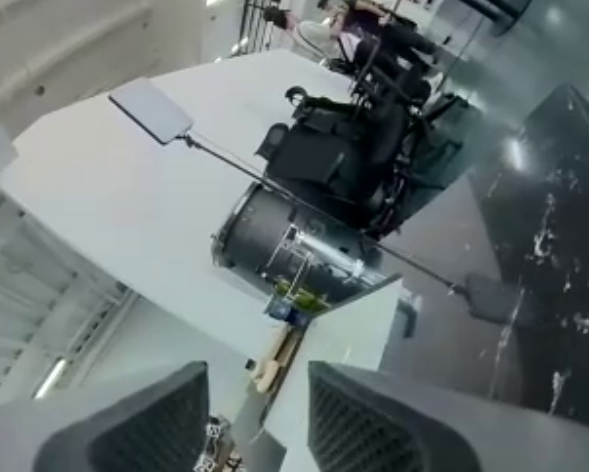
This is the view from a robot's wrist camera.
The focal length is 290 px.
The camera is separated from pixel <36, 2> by 117.2 in.
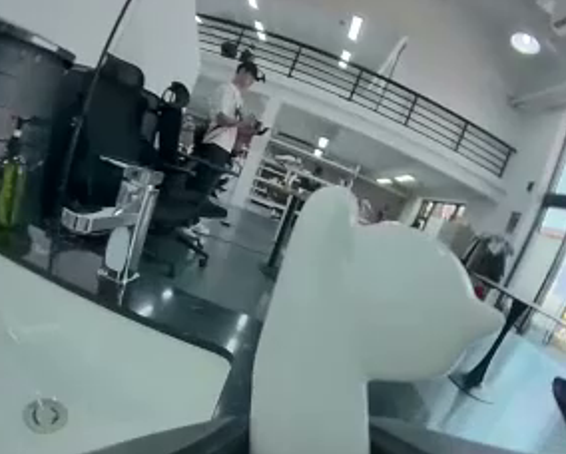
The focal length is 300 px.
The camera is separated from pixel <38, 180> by 49.4 in.
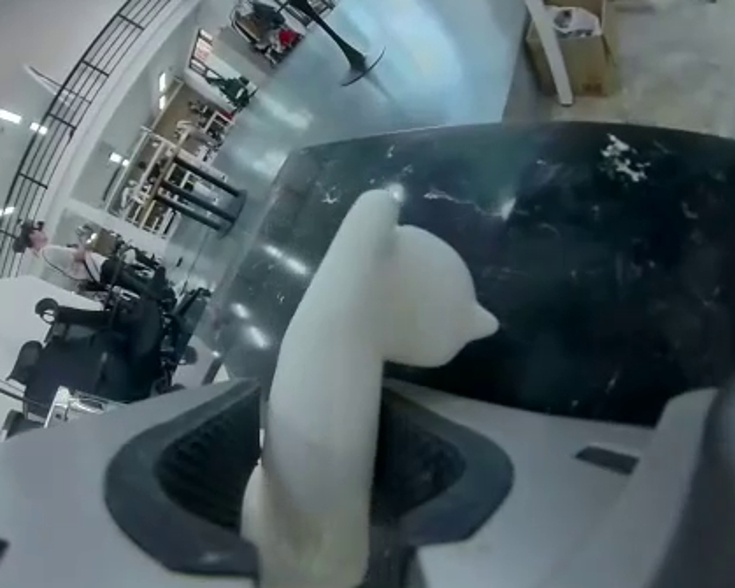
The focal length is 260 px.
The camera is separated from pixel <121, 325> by 52.9 in.
